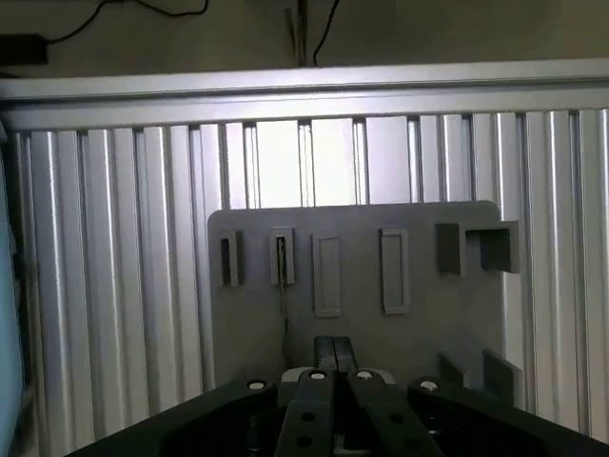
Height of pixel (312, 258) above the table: 1.6 cm
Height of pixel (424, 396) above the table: 17.4 cm
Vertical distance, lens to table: 27.1 cm
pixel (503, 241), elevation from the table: 3.7 cm
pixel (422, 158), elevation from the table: 0.0 cm
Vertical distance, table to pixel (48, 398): 0.0 cm
